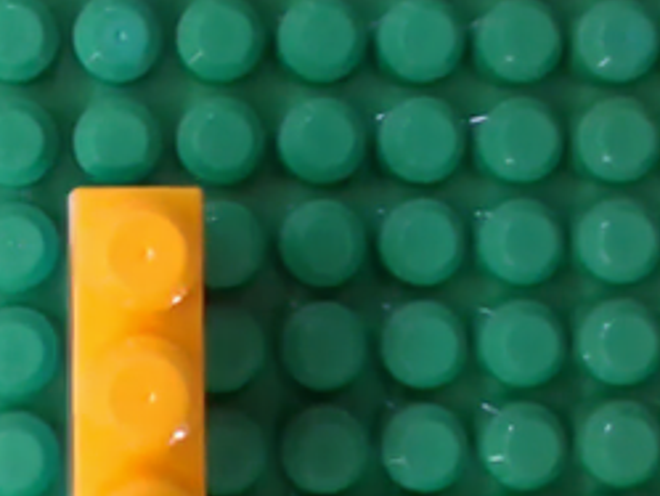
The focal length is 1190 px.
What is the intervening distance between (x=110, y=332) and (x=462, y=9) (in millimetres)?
171

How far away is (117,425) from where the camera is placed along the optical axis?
264 mm

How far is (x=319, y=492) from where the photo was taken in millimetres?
372

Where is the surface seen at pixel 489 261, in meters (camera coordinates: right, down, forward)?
(0.049, 0.004, 0.382)

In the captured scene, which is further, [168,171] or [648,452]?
[648,452]

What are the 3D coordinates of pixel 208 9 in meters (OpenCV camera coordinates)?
(-0.037, -0.072, 0.359)

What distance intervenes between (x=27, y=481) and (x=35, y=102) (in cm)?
11.4

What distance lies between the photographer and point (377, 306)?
0.379 m

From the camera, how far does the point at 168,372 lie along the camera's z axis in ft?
0.874

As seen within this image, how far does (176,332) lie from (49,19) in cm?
12.4

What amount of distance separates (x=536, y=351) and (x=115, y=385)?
0.535ft

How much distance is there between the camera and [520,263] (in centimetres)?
38.3

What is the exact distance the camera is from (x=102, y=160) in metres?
0.353

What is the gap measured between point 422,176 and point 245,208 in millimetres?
56

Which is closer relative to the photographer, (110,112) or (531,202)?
(110,112)

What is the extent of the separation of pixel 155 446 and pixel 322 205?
12.1 cm

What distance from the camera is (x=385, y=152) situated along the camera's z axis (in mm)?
372

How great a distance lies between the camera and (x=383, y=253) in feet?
1.227

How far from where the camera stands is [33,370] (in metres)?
0.349

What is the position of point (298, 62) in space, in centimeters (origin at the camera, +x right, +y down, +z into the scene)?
(-1.0, -5.7, 36.5)

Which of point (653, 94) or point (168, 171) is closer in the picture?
point (168, 171)
